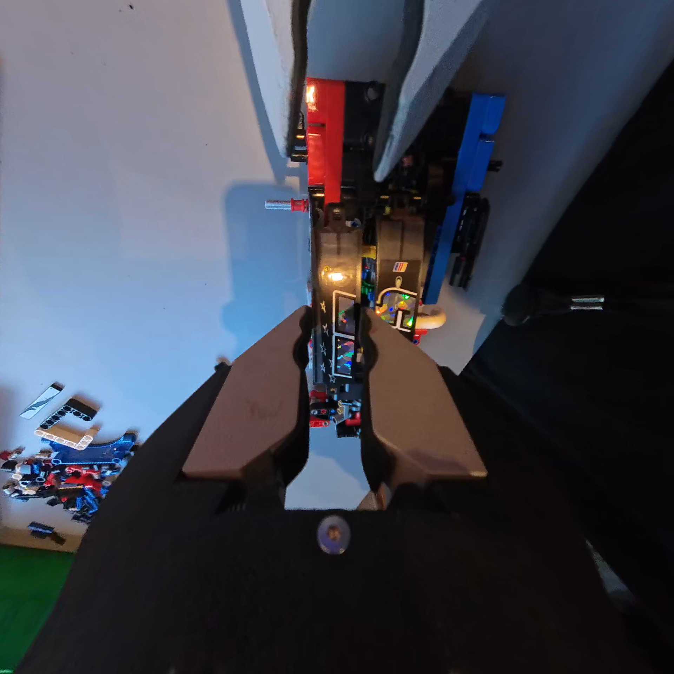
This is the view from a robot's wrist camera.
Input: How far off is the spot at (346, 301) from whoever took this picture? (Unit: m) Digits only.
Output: 0.138
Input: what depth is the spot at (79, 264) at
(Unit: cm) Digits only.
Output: 18.5
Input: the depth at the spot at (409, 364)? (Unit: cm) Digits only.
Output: 9.5
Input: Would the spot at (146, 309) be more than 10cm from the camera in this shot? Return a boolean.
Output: True
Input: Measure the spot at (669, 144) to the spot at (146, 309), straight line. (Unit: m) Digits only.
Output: 0.332
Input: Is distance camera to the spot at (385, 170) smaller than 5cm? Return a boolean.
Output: False
